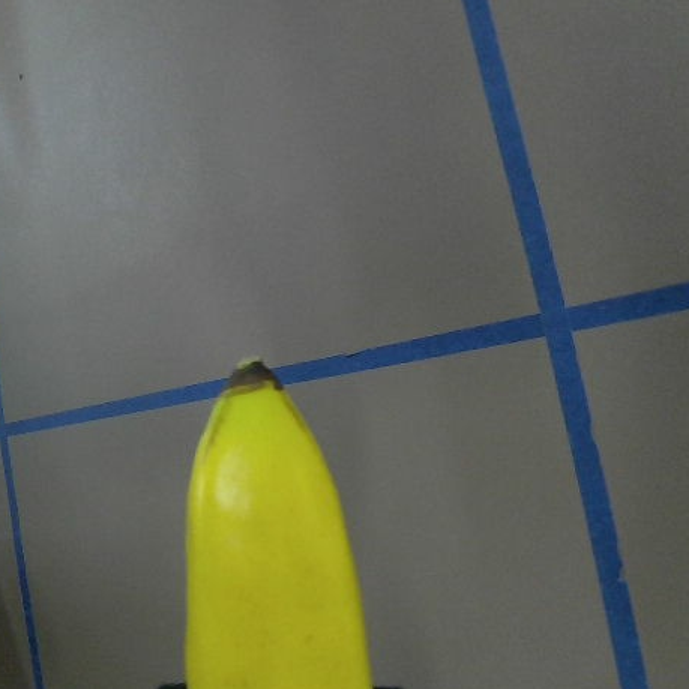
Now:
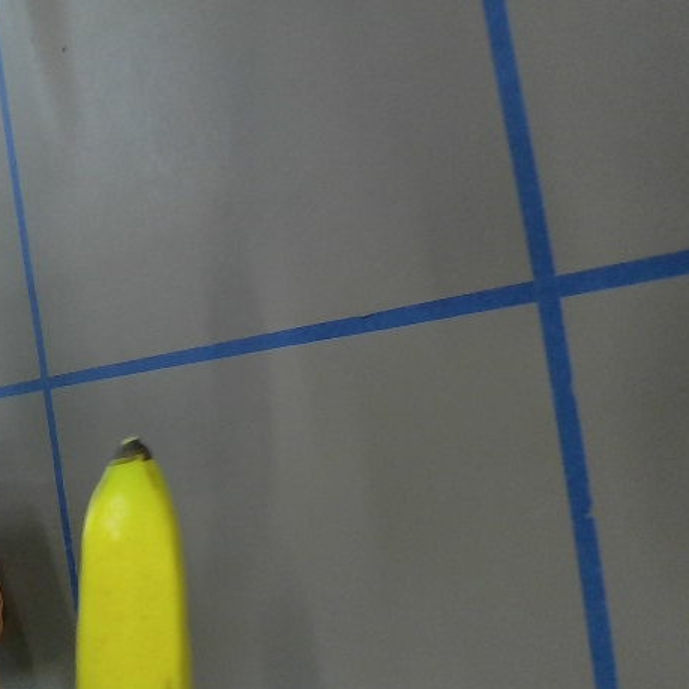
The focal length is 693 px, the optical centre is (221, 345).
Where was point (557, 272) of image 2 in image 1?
[567, 304]
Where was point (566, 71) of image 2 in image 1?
[569, 84]
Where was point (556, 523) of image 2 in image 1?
[575, 585]
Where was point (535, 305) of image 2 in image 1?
[543, 340]
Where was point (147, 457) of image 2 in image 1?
moved
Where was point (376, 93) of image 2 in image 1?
[359, 113]
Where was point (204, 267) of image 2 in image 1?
[175, 303]
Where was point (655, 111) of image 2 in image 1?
[670, 126]
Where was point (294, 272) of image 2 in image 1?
[274, 307]
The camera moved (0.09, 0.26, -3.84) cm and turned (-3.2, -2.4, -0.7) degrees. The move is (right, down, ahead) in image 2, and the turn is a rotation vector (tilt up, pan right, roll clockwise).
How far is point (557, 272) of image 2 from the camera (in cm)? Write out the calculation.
Match in image 1: (567, 304)
Lens distortion: small
Without the rotation = (567, 304) rotated by (3.2, 2.4, 0.7) degrees = (607, 268)
Parallax in x = 607 − 557 = 50 px
Pixels from centre = 607 − 221 = 386 px
Depth = (focal length × move right − pixels from centre × move ahead) ÷ parallax = (693 × 0.09 − 386 × (-3.84)) ÷ 50 = (62.37 − (-1482.24)) ÷ 50 = 1544.61 ÷ 50 = 30.9 cm
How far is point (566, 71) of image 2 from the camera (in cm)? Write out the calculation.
Match in image 1: (569, 84)
Lens distortion: small
Without the rotation = (569, 84) rotated by (3.2, 2.4, 0.7) degrees = (618, 37)
Parallax in x = 618 − 566 = 52 px
Pixels from centre = 618 − 221 = 397 px
Depth = (focal length × move right − pixels from centre × move ahead) ÷ parallax = (693 × 0.09 − 397 × (-3.84)) ÷ 52 = (62.37 − (-1524.48)) ÷ 52 = 1586.85 ÷ 52 = 30.5 cm
